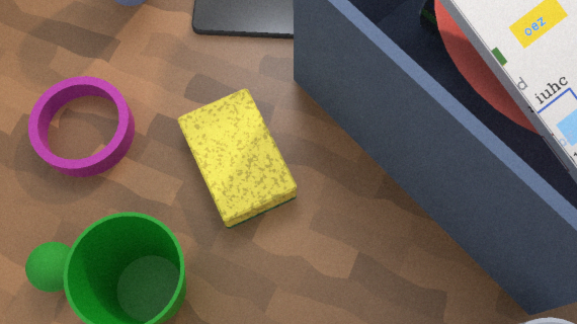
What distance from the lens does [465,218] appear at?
492 mm

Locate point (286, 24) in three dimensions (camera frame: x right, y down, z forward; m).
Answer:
(-0.002, -0.137, 0.611)

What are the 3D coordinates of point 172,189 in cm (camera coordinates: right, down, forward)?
(-10.7, 2.6, 56.2)

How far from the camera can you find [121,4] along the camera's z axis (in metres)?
0.63

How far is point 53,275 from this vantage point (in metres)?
0.50

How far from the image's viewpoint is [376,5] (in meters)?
0.58

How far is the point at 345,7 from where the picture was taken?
428 mm

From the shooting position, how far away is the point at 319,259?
0.54 meters

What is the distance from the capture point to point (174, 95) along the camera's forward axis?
595 millimetres

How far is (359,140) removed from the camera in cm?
56.5

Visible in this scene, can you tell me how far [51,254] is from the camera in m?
0.50
